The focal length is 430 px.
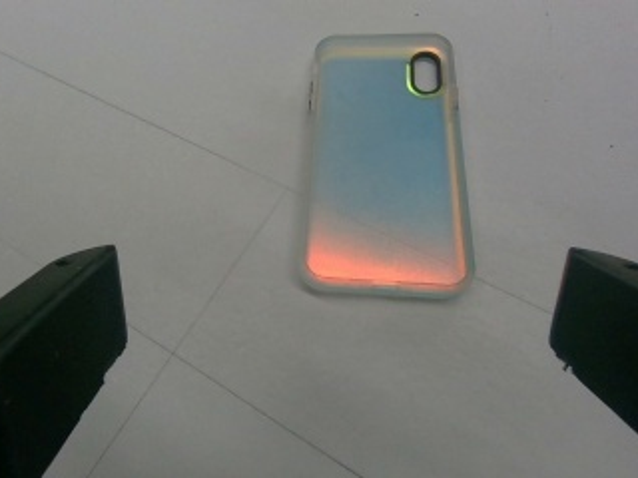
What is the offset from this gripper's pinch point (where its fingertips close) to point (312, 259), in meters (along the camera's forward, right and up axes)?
(0.084, -0.006, -0.003)

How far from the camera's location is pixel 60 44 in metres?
0.261

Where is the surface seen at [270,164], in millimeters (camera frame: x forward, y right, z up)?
(219, -25, 38)

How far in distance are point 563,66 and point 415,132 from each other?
93 mm

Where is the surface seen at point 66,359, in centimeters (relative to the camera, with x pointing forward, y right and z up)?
(6.8, -4.1, -2.0)

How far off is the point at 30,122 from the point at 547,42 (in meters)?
0.296

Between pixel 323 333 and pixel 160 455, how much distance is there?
0.262 feet

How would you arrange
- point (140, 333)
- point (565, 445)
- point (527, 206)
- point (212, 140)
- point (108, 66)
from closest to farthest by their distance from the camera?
1. point (565, 445)
2. point (140, 333)
3. point (527, 206)
4. point (212, 140)
5. point (108, 66)

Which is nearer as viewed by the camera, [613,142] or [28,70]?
[613,142]

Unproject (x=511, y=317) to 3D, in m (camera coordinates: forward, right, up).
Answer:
(0.184, 0.080, -0.033)

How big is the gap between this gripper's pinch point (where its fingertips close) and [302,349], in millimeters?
79

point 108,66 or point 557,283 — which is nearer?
point 557,283

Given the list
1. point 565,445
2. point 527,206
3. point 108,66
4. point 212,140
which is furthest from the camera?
point 108,66

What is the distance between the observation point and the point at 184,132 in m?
0.230

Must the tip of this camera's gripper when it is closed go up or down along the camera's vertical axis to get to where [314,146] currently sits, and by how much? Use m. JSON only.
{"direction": "up", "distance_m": 0.054}

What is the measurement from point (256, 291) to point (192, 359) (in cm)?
3.9

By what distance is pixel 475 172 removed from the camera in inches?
8.44

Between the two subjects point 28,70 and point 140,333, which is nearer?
point 140,333

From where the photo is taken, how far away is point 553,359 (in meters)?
0.177

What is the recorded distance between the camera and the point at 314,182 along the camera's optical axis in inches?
8.43

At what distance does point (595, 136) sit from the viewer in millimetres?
221

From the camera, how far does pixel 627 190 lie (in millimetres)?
208

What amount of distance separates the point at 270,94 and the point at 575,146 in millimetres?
158

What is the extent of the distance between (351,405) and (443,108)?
156mm

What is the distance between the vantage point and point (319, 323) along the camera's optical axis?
185 millimetres

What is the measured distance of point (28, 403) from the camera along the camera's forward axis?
2.34 inches

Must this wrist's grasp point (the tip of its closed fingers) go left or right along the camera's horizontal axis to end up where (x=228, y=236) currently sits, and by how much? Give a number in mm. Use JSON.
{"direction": "left", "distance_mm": 46}
